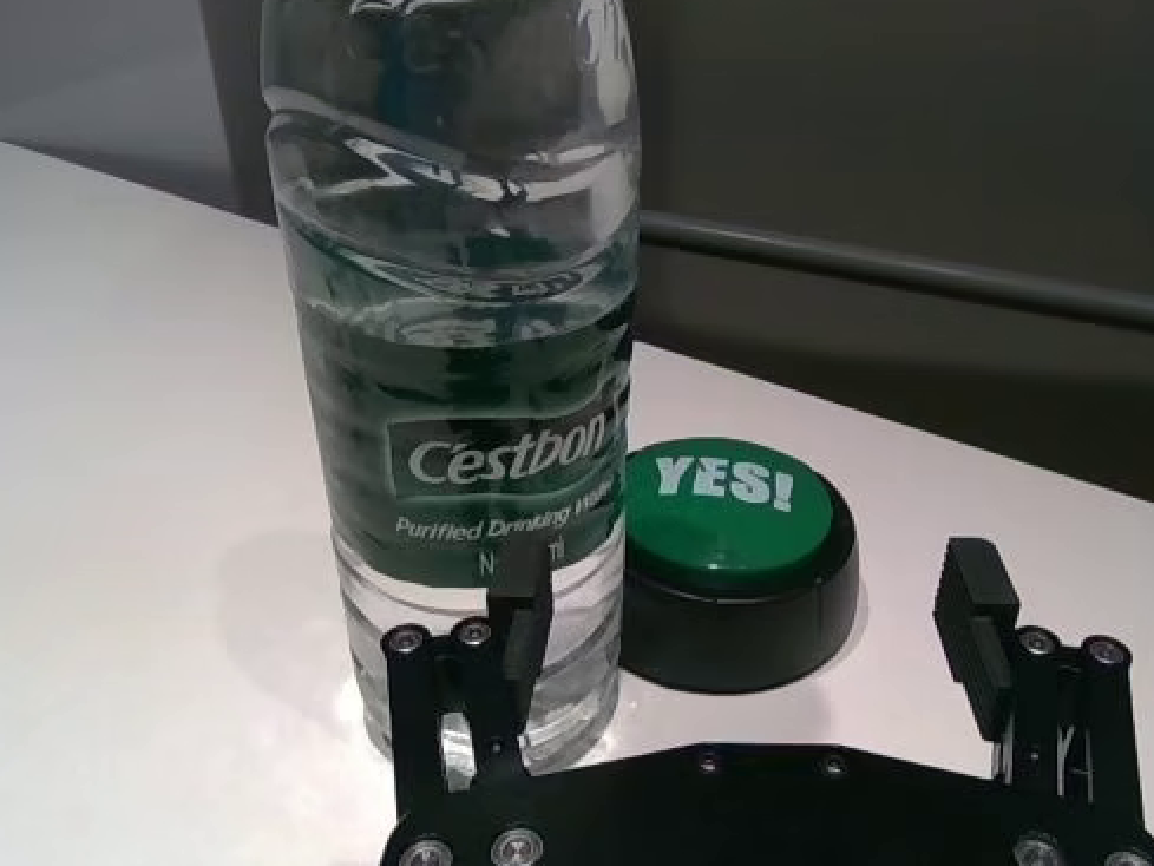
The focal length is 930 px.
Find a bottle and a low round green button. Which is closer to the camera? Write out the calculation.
Bottle: at (451, 95), depth ≈ 13.4 cm
Low round green button: at (730, 517), depth ≈ 25.7 cm
Depths: 13.4 < 25.7
Closer to the camera: bottle
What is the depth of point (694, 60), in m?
0.773
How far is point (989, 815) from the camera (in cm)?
10.6
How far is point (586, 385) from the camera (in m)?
0.170
